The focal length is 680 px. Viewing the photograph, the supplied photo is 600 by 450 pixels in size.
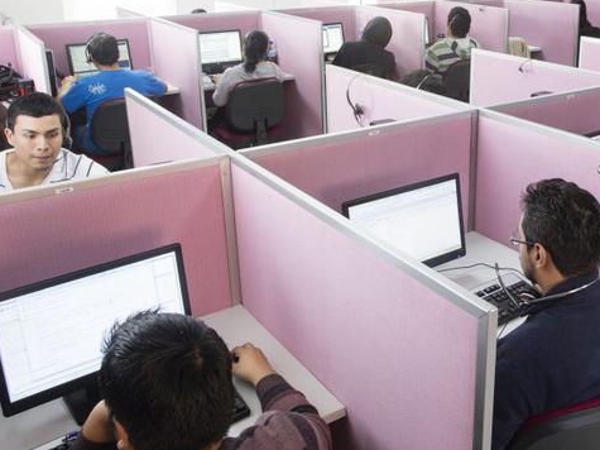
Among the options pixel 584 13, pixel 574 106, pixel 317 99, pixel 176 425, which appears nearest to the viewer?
pixel 176 425

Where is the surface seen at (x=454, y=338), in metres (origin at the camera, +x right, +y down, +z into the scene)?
(0.27, 0.20, 1.19)

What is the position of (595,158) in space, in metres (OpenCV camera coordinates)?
(0.88, -0.20, 1.92)

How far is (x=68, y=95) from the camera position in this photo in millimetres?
4084

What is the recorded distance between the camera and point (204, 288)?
6.69 feet

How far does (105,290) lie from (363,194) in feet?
3.00

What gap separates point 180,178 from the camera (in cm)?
190

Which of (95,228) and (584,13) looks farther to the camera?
(584,13)

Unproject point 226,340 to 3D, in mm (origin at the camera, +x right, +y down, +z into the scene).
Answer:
(-188, 308, 1909)

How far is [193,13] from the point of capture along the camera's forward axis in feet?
18.2

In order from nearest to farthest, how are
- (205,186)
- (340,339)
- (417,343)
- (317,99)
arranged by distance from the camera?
(417,343) → (340,339) → (205,186) → (317,99)

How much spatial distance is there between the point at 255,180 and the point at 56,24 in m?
3.65

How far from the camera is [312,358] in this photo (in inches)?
67.6

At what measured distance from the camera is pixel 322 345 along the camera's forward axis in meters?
1.66

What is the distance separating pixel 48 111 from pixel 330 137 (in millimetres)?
898

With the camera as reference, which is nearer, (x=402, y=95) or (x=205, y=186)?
(x=205, y=186)

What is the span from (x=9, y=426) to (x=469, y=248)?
1496 mm

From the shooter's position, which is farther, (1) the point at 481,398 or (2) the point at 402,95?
(2) the point at 402,95

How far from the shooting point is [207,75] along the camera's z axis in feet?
17.0

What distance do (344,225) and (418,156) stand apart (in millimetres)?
924

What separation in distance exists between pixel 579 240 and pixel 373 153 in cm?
91

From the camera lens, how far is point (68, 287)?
161cm

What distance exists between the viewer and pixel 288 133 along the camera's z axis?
16.8ft
